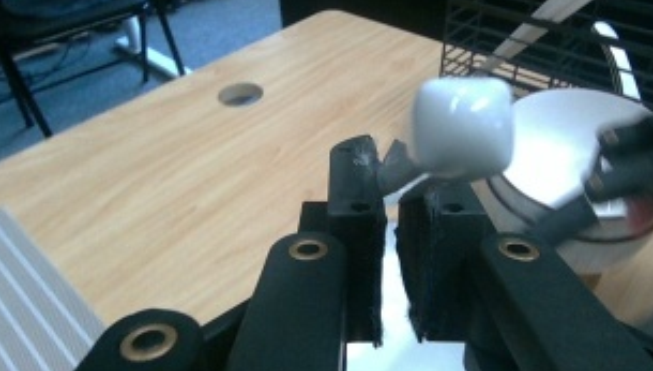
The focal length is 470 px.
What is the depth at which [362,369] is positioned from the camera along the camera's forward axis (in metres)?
0.270

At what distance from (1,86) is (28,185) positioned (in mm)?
1676

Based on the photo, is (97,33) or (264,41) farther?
(97,33)

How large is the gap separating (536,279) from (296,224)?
0.306 m

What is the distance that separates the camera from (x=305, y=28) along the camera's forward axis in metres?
0.635

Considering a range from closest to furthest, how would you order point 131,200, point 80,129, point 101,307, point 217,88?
1. point 101,307
2. point 131,200
3. point 80,129
4. point 217,88

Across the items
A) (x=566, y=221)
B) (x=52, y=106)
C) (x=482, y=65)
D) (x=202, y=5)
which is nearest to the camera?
(x=566, y=221)

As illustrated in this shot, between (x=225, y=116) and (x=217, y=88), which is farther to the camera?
(x=217, y=88)

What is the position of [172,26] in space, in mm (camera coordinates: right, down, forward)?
(-708, -731, 2128)

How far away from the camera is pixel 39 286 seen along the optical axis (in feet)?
1.093

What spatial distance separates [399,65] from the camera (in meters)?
0.549

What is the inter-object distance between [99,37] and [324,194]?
204.1 cm

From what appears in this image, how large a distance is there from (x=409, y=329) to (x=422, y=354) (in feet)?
0.056

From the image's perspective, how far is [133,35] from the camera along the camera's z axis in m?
1.857

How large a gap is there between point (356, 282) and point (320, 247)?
1.2cm

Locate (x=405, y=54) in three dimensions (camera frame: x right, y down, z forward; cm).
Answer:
(9.9, -16.3, 57.0)

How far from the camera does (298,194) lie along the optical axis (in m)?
0.393

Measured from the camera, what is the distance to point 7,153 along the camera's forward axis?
1463mm

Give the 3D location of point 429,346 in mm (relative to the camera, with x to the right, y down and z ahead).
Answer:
(62, 95, 280)

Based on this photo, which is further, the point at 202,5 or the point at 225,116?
the point at 202,5

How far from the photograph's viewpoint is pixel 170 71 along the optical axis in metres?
1.747

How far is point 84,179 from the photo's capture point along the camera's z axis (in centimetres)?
41.6

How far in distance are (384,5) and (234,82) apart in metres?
1.140
